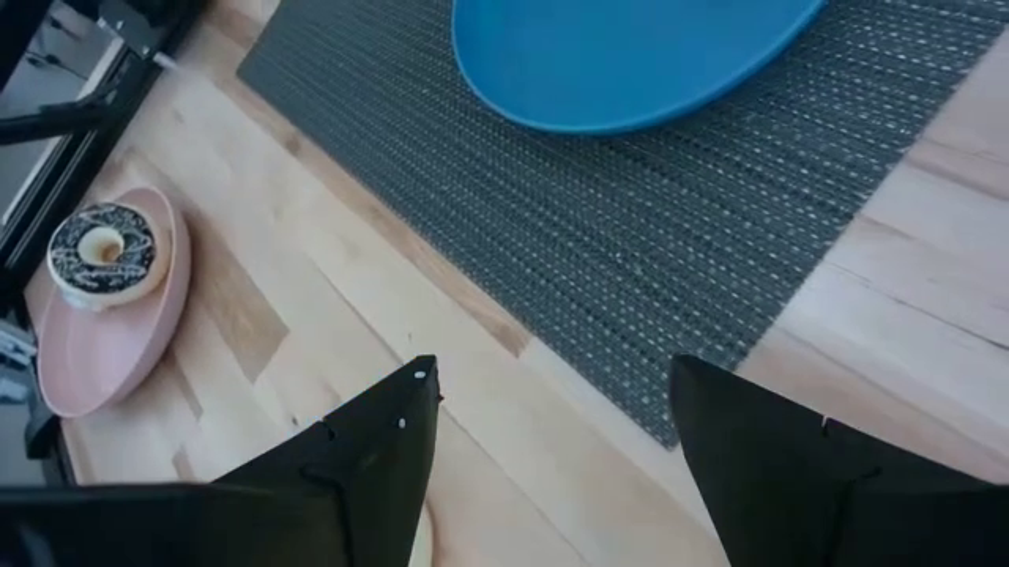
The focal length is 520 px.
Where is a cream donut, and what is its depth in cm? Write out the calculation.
Position in the image: (111, 246)
Endpoints: (86, 209), (132, 300)
Apparent span = sqrt((132 - 86)**2 + (300 - 209)**2) = 102 px
Physical span ~ 8.2 cm
Distance from the camera = focal length * physical span / apparent span = 520 * 8.2 / 102 = 41.8 cm
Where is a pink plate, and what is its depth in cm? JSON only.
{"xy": [103, 347], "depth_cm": 43.5}
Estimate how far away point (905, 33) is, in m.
0.203
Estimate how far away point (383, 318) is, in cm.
29.6
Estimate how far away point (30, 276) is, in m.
0.555
